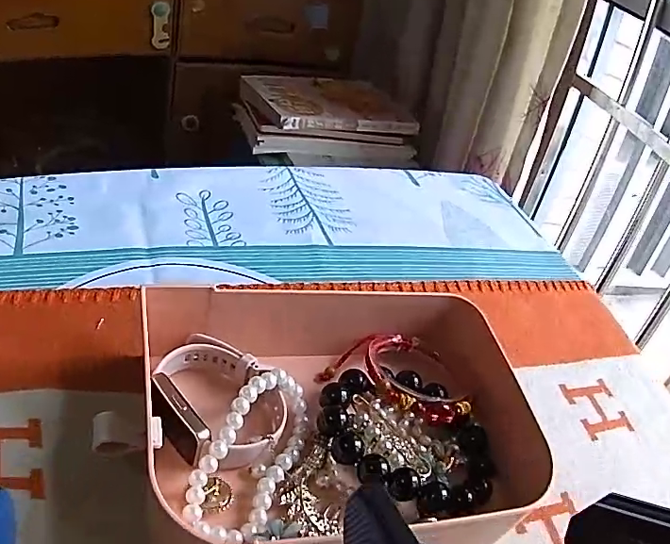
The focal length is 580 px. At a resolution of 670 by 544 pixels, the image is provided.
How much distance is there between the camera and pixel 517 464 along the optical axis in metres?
0.26

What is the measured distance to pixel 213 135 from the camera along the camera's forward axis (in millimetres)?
1083

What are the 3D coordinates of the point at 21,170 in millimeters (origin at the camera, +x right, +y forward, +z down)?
(-681, 1145, -246)

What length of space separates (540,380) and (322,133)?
0.59m

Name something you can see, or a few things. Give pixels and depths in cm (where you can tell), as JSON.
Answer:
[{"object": "red cord bangle", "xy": [393, 356]}, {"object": "pale blue cloth", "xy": [137, 226], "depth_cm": 37.5}, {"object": "box", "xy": [505, 367], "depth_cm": 28.2}, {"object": "watch", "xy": [191, 400]}, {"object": "wooden desk", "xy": [35, 26], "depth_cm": 84.2}]

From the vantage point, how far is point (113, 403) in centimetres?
25.8

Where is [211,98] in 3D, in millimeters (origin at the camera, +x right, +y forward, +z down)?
(-215, 1039, -328)

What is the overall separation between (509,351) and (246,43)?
2.729 ft

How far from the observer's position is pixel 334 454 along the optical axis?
0.25m

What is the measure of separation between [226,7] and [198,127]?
24.5 cm

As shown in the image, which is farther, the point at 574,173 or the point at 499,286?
the point at 574,173

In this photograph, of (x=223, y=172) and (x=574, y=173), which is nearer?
(x=223, y=172)

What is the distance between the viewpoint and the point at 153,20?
3.004ft

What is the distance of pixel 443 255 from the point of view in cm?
43.3

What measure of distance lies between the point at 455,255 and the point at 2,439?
1.095ft

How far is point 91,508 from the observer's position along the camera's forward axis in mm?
213

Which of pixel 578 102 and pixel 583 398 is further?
pixel 578 102

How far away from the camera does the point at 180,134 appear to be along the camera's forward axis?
1.07m
